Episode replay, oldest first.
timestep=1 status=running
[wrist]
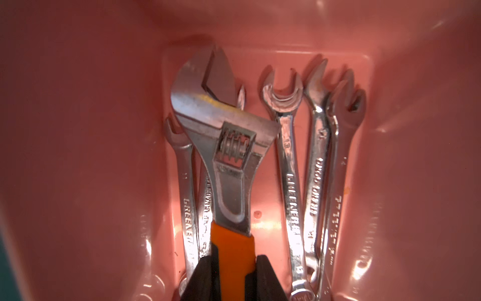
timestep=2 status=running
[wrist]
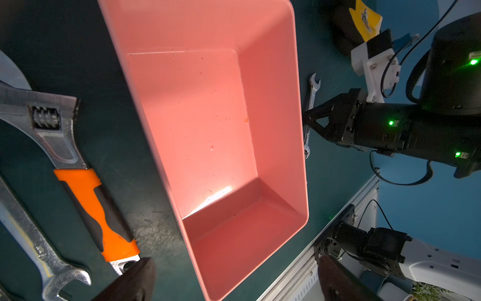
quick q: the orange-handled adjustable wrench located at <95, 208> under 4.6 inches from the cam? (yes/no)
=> No
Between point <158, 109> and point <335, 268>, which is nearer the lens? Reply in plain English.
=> The nearer to the camera, of point <335, 268> and point <158, 109>, is point <335, 268>.
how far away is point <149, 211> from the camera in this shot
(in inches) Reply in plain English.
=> Point <149, 211> appears at a camera distance of 7.5 inches.
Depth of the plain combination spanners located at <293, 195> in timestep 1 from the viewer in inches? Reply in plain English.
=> The scene depth at the plain combination spanners located at <293, 195> in timestep 1 is 4.8 inches.
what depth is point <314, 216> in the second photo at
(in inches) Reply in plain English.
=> The estimated depth of point <314, 216> in the second photo from the camera is 15.7 inches.
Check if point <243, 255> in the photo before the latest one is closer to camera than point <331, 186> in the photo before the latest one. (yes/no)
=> Yes
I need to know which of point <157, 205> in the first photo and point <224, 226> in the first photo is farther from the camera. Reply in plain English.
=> Comparing point <157, 205> in the first photo with point <224, 226> in the first photo, the object at greater depth is point <157, 205> in the first photo.
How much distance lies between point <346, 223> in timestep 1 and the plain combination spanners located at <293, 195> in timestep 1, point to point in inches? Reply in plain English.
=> Straight-line distance, point <346, 223> in timestep 1 to the plain combination spanners located at <293, 195> in timestep 1: 1.8 inches.
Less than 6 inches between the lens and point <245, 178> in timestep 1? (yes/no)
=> Yes
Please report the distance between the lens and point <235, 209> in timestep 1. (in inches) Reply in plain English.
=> The camera sees point <235, 209> in timestep 1 at a depth of 3.2 inches.
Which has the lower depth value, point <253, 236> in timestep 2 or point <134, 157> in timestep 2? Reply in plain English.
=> Weighing point <253, 236> in timestep 2 against point <134, 157> in timestep 2 for camera distance, the nearer is point <134, 157> in timestep 2.
